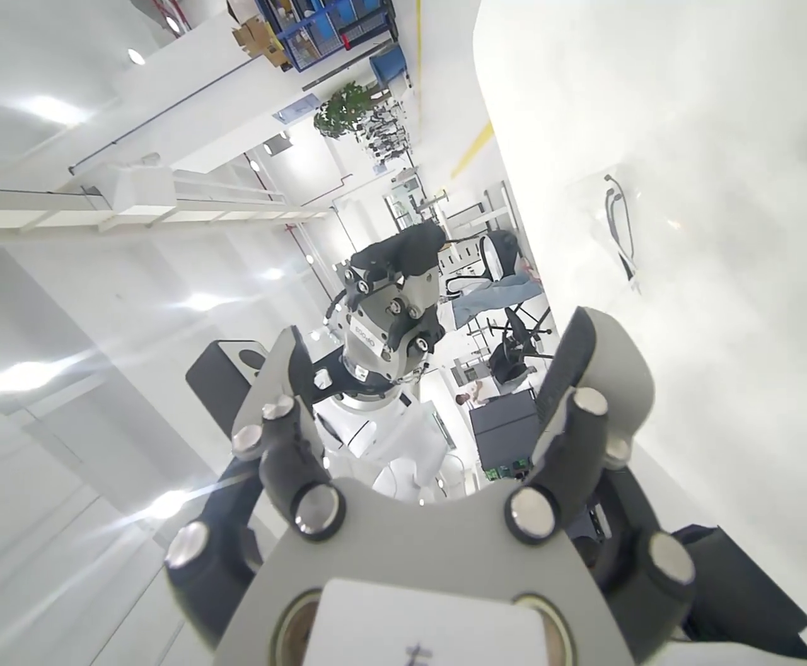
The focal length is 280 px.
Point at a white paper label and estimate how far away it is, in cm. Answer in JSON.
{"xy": [365, 623], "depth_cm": 4.5}
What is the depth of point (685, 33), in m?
0.142
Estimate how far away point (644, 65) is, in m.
0.170
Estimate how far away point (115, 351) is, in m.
3.422
